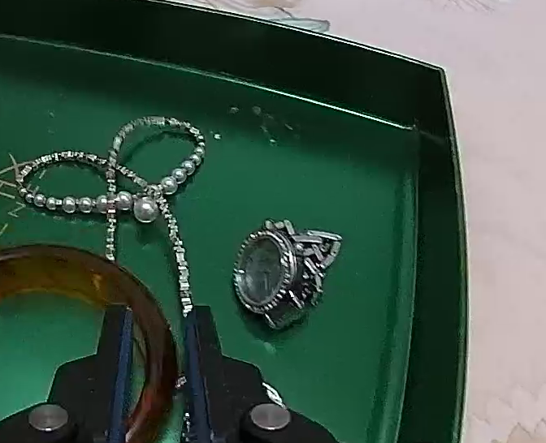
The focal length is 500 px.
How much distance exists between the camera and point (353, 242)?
17.0cm

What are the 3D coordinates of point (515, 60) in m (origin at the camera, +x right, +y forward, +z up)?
(0.164, 0.289, 0.099)

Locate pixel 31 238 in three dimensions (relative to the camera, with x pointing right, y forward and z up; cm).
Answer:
(-7.6, 14.6, -0.6)

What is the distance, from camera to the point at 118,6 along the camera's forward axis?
197mm

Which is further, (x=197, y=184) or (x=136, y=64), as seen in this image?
(x=136, y=64)

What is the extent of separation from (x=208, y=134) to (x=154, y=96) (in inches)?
1.24

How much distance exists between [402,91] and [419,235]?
6.6cm

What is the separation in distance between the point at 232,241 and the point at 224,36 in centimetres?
9.3

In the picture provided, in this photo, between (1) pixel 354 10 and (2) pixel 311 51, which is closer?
(2) pixel 311 51

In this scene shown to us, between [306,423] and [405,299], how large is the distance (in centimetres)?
8.5

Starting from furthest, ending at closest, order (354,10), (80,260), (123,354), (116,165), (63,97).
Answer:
(354,10) > (63,97) > (116,165) > (80,260) > (123,354)

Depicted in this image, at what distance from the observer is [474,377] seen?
14.2 cm

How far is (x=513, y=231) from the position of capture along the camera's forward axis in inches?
7.26

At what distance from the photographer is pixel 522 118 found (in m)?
0.242

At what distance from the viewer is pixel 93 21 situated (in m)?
0.203

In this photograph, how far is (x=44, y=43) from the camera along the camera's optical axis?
0.212m

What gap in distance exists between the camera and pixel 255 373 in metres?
0.098
